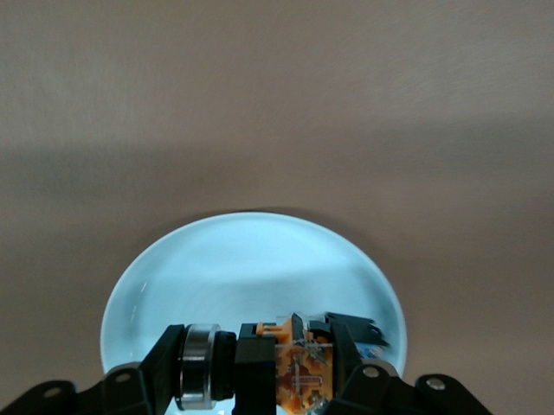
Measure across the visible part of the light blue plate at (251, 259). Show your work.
Physical span ~ 16.3 cm
Opposite edges: (112, 291), (394, 295)
Apparent span = sqrt((394 - 112)**2 + (295 - 291)**2) = 282 px
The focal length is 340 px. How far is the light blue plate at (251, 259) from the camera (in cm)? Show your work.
Distance = focal length * physical span / apparent span = 340 * 16.3 / 282 = 19.7 cm
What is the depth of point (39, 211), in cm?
19.9
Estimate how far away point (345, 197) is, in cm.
20.0
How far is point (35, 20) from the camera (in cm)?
17.3
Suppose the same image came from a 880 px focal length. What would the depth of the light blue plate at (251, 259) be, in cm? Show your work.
Distance = focal length * physical span / apparent span = 880 * 16.3 / 282 = 50.9 cm
